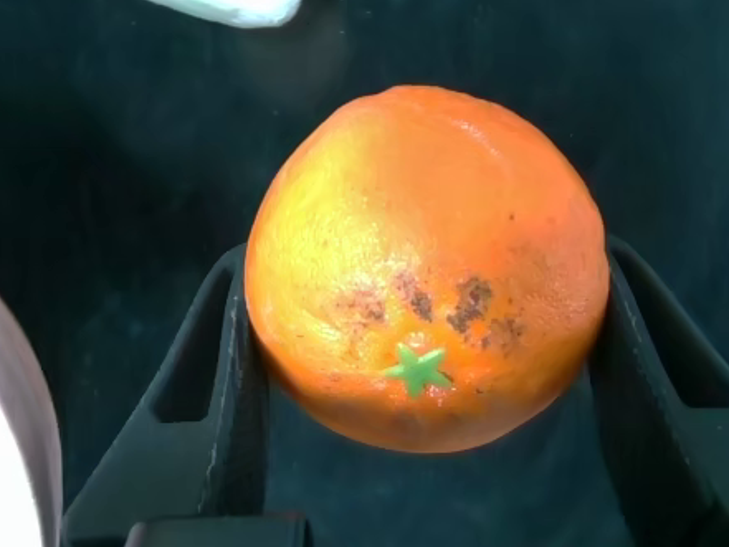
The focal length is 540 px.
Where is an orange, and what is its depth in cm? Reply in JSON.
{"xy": [427, 268], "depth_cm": 7.8}
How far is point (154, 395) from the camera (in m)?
0.084
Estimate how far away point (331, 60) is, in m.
0.151
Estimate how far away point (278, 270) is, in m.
0.086
